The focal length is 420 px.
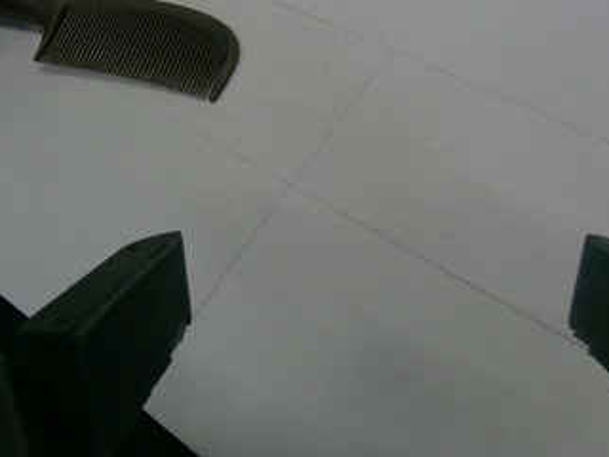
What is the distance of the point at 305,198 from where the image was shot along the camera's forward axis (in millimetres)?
188

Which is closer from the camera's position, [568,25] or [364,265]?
[364,265]

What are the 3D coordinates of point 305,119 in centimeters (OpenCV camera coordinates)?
(0.1, -5.4, 20.4)

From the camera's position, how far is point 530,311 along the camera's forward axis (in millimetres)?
157

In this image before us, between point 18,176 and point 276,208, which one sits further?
point 18,176

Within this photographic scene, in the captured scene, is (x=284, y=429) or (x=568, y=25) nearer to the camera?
(x=284, y=429)

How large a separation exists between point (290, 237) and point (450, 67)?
119 mm

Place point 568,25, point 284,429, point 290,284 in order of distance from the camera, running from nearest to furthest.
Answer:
point 284,429 < point 290,284 < point 568,25

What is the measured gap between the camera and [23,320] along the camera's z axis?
0.184 meters

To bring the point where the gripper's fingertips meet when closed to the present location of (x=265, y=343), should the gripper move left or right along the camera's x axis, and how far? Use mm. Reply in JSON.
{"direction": "left", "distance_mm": 34}

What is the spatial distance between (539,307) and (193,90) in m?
0.193

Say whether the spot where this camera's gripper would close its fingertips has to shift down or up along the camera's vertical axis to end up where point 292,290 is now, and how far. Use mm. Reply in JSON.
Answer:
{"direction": "down", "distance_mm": 19}

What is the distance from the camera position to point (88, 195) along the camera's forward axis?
0.205 metres

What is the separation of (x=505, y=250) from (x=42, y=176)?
0.719ft

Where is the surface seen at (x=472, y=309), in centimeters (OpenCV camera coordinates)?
(6.8, 3.2, 16.0)

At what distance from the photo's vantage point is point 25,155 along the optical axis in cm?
21.9

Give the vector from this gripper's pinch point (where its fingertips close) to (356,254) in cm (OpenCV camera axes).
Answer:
(0.4, 0.5, 6.4)

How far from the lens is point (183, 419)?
161 mm

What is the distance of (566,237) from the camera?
16.5cm

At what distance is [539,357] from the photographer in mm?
150

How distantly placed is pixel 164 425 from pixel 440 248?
0.423 feet

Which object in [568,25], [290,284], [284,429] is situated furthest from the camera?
[568,25]

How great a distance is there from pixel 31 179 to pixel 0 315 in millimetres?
66

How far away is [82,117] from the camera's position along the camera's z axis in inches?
8.79

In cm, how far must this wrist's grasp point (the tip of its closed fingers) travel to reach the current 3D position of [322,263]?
6.6

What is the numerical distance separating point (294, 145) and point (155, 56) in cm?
9.7

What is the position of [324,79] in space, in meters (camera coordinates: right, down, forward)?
(0.011, -0.077, 0.212)
